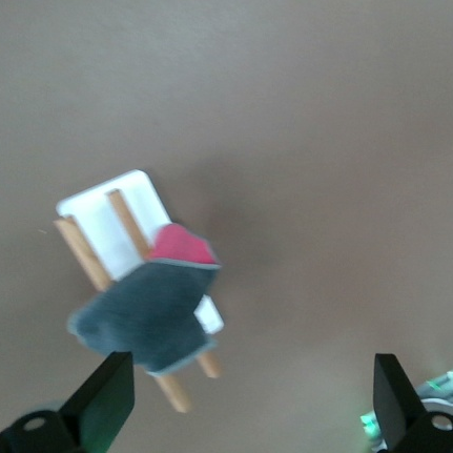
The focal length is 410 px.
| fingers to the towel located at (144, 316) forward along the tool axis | 8 in |
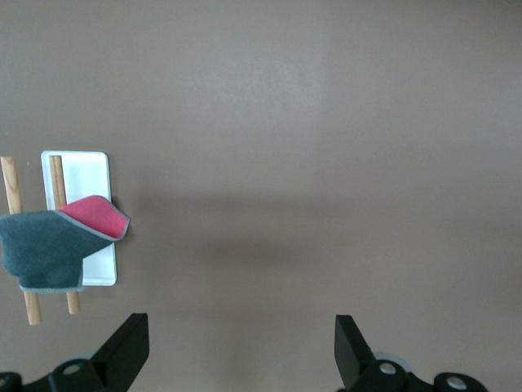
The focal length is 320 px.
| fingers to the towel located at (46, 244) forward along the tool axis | 10 in |
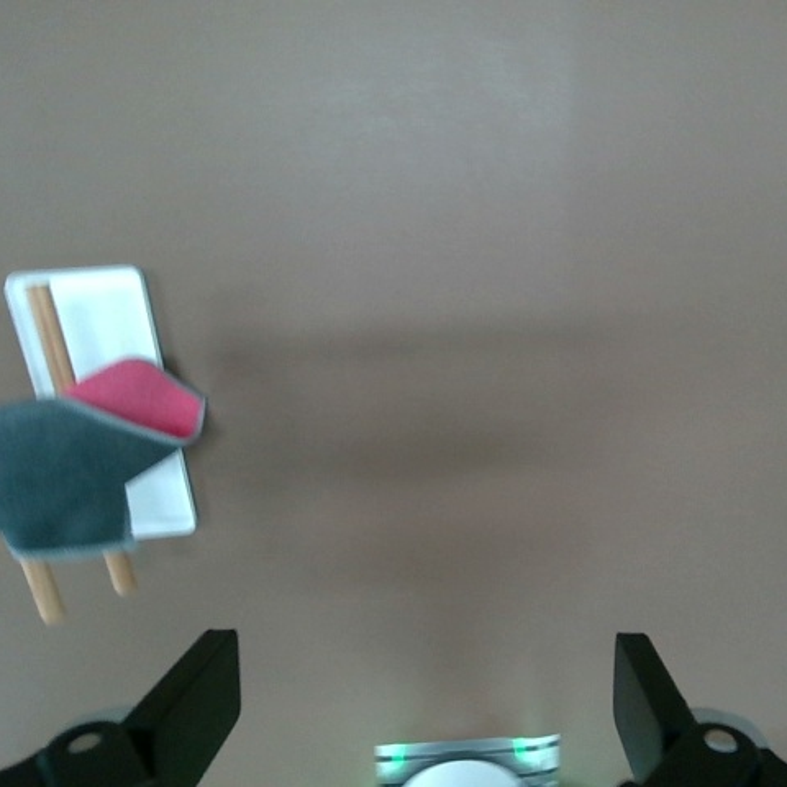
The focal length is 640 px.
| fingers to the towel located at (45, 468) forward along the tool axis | 10 in |
